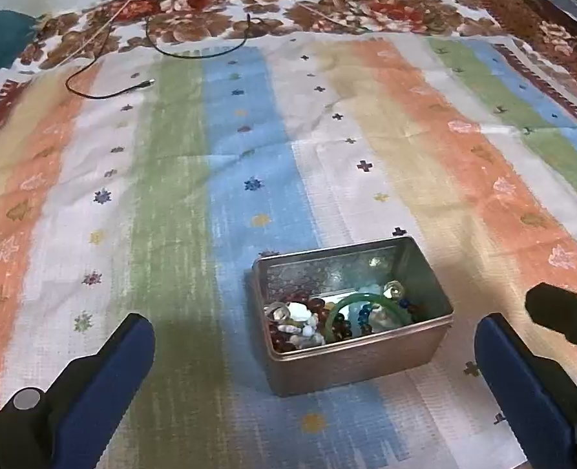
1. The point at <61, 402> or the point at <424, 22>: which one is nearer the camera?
the point at <61, 402>
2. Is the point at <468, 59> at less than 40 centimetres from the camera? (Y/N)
N
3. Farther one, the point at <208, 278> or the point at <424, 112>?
the point at <424, 112>
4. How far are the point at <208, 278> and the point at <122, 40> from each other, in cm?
70.6 centimetres
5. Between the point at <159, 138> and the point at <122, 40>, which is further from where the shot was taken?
the point at <122, 40>
